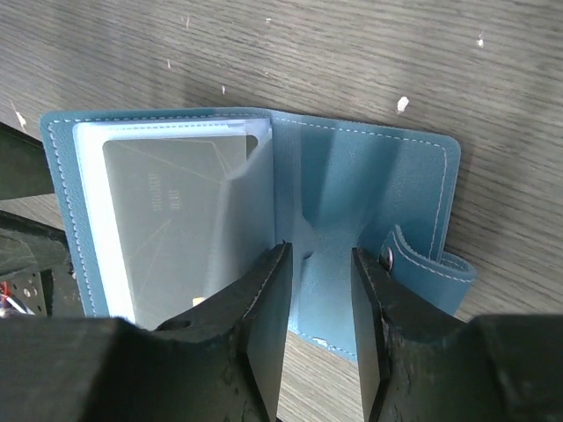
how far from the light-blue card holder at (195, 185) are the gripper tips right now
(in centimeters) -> Roughly 5 centimeters.
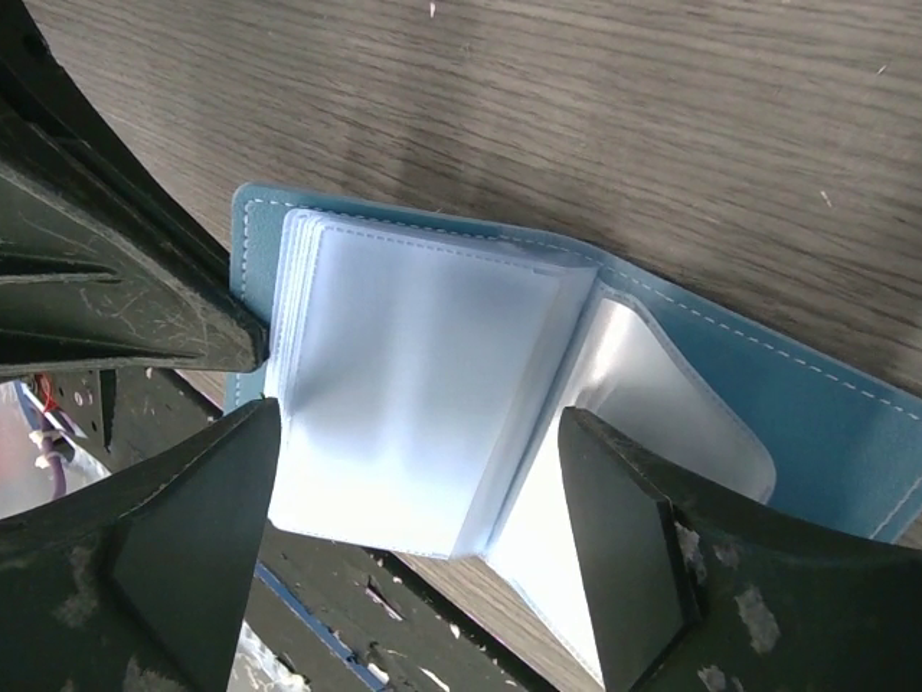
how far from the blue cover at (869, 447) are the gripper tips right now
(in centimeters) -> Roughly 9 centimeters.
